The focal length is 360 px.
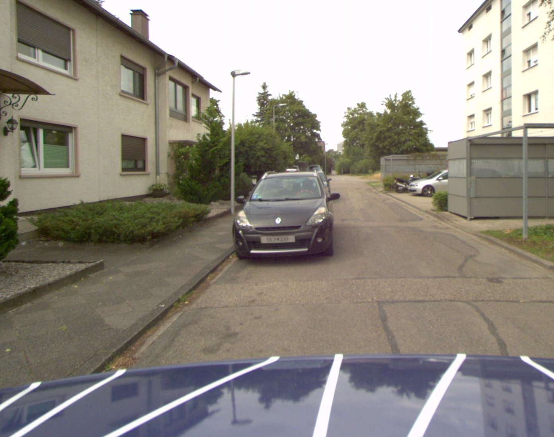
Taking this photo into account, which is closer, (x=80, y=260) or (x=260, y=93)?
(x=80, y=260)

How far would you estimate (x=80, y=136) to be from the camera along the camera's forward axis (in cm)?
1151

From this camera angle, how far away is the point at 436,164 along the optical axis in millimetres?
23942

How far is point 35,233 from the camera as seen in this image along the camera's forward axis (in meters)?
7.20

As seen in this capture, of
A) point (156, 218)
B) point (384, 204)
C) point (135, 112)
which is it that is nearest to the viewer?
point (156, 218)

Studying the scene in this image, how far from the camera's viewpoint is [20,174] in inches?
388

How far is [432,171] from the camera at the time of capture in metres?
21.2

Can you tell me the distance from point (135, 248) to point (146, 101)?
9870mm

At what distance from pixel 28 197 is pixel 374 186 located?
72.9 ft

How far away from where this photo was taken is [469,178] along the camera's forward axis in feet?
29.8

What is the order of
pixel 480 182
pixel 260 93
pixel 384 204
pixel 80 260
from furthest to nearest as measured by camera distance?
pixel 260 93
pixel 384 204
pixel 480 182
pixel 80 260

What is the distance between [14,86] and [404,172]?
2213 cm

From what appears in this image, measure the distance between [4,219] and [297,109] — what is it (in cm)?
4092

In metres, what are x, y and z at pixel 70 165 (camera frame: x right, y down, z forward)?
(-5.64, -1.59, 11.35)

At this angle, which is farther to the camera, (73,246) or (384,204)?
(384,204)

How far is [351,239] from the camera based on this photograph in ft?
27.4

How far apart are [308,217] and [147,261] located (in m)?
2.94

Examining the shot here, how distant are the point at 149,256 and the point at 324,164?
152ft

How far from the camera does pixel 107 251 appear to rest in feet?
23.2

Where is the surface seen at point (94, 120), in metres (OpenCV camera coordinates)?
(-5.41, -3.08, 12.04)

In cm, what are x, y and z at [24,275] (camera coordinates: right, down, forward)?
(-335, 73, 583)

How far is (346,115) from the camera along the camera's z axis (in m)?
56.6

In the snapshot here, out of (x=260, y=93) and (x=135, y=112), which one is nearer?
(x=135, y=112)
